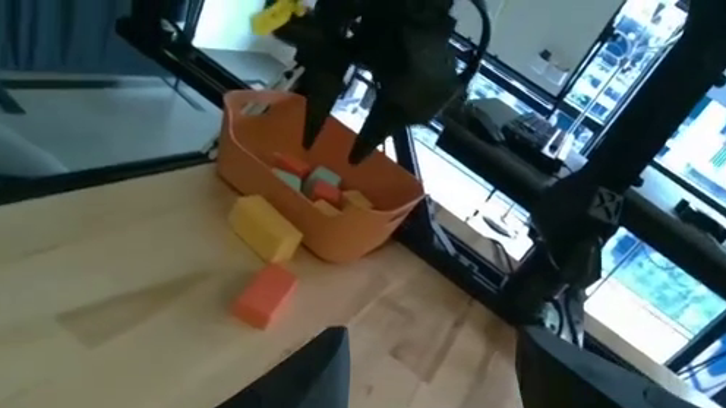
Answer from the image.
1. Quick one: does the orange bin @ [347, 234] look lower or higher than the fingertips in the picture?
higher
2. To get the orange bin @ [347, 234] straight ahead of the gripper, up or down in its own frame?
down
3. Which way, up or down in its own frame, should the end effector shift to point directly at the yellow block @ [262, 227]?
down
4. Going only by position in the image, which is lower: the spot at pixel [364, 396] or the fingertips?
the spot at pixel [364, 396]
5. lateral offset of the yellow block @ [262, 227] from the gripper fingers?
12.5 centimeters to the left
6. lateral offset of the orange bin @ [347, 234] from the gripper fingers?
5.6 centimeters to the left
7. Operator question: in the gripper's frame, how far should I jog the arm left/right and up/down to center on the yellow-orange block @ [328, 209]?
7.3 centimeters to the left, 5.3 centimeters down
